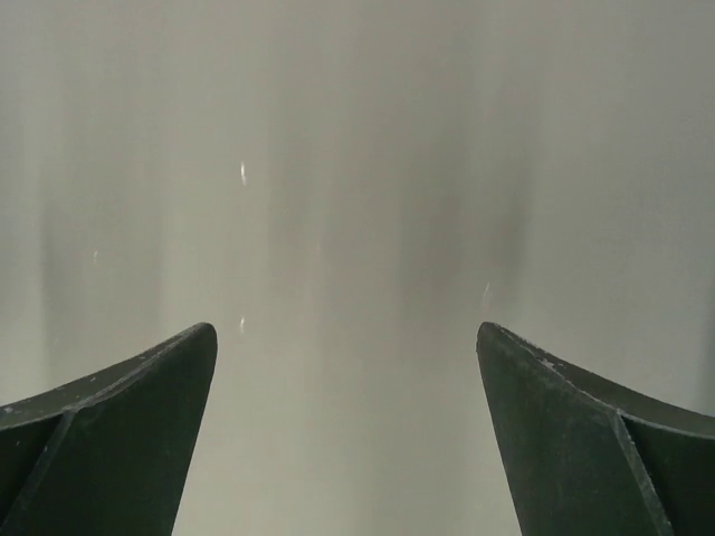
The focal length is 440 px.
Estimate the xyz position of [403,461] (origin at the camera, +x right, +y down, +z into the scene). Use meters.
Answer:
(0.030, 0.122, 0.281)

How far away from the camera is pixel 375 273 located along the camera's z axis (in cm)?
27.7

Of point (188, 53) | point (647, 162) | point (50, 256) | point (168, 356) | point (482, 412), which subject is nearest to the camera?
point (168, 356)

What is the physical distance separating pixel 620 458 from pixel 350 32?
0.272 m

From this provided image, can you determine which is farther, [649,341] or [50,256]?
[50,256]

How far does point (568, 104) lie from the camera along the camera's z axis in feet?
0.768

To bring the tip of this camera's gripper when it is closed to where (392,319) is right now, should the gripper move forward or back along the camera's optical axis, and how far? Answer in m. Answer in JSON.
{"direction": "forward", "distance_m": 0.127}

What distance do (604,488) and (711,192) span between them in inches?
8.20

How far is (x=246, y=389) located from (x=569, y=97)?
0.277 m

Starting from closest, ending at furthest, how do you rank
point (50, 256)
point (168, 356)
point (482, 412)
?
point (168, 356)
point (482, 412)
point (50, 256)

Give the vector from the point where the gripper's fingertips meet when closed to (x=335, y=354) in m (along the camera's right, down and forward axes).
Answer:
(-0.011, 0.035, 0.142)

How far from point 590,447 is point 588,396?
0.40 inches

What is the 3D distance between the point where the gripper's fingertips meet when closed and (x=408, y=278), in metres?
0.128

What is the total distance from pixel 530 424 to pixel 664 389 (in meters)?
0.172

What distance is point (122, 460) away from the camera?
0.088m

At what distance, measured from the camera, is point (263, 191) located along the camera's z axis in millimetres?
300

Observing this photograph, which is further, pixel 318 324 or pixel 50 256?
pixel 50 256

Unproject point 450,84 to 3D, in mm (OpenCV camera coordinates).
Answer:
(54, -109, 253)

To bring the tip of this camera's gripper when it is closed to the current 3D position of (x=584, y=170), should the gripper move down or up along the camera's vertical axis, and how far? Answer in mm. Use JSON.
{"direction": "up", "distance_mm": 75}

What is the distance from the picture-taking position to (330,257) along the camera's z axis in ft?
0.942

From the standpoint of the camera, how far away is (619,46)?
0.224m

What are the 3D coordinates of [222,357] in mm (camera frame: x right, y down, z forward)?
(-99, 63, 321)

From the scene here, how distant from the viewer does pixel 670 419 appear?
0.243 ft

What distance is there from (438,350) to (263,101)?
200mm

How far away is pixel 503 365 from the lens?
0.416 ft

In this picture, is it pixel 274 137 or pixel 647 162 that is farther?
pixel 274 137

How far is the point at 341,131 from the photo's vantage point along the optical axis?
277 mm
